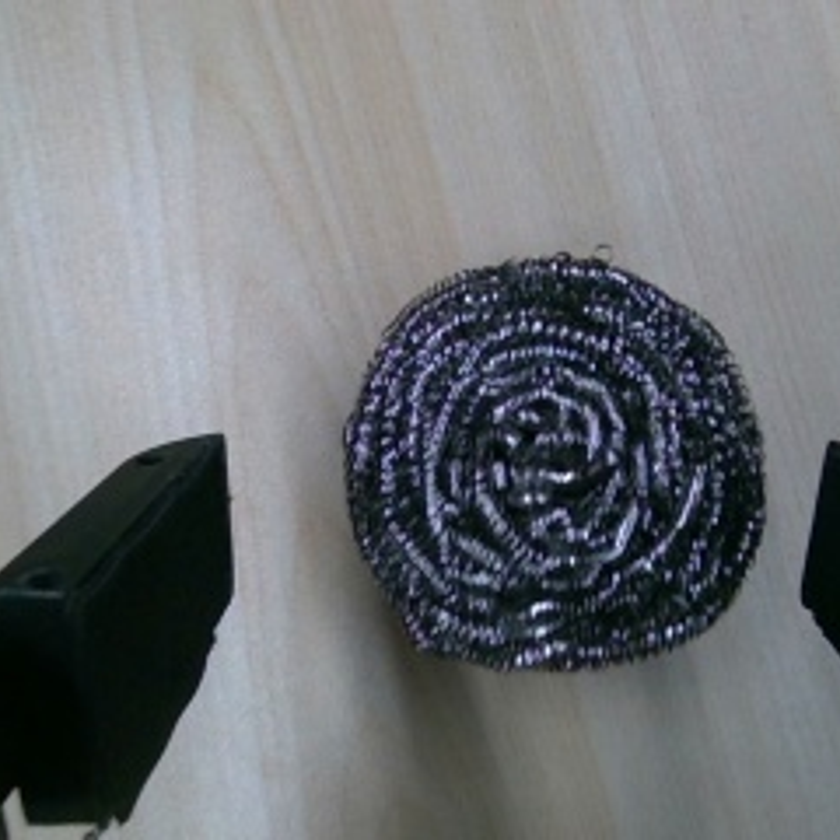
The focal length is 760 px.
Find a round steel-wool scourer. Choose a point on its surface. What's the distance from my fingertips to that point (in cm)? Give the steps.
Where the fingertips would meet: pixel (503, 464), depth: about 11.2 cm
Round steel-wool scourer: pixel (554, 446), depth: about 9.8 cm
Forward = object depth - fingertip depth = 9.8 - 11.2 = -1.4 cm
Right of the fingertips: about 0.5 cm
Down from the fingertips: about -0.3 cm
Straight-line distance = sqrt(forward^2 + right^2 + down^2) = sqrt((-1.4)^2 + 0.5^2 + (-0.3)^2) = 1.5 cm
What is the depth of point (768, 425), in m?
0.137
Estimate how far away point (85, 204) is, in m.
0.140
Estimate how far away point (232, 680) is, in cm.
13.3
